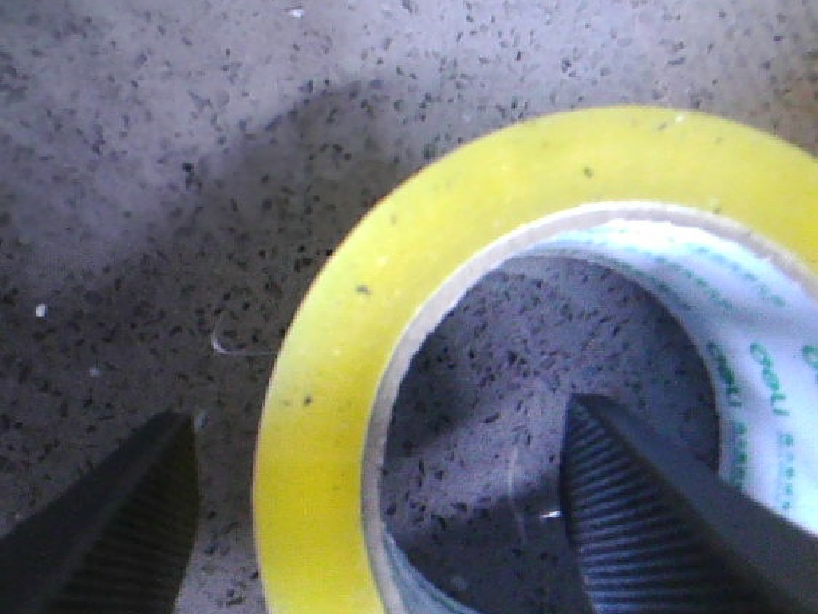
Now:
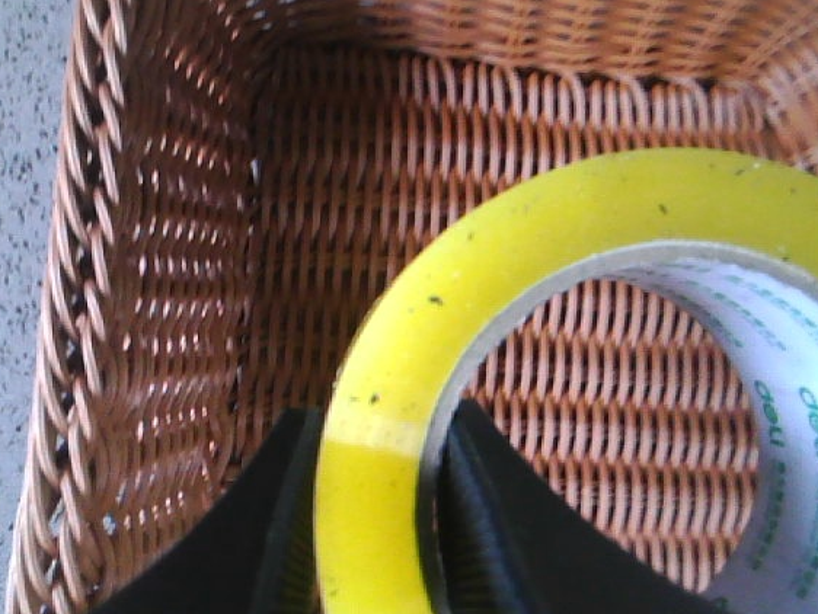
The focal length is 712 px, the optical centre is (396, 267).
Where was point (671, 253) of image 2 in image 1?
moved
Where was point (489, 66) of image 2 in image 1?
out of view
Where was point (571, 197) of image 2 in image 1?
moved
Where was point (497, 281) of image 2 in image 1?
moved
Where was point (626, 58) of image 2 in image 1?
out of view
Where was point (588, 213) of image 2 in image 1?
moved
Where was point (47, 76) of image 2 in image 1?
out of view
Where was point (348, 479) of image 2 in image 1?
moved
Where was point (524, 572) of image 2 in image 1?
on the gripper
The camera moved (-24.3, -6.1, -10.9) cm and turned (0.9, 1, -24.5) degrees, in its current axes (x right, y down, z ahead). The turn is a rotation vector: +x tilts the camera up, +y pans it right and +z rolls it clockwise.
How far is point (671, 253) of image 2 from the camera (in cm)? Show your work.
Match in image 1: it moved, so can't triangulate
Depth ≈ 10.0 cm
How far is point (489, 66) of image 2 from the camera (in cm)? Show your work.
Match in image 1: out of view, so can't triangulate
Depth ≈ 24.0 cm
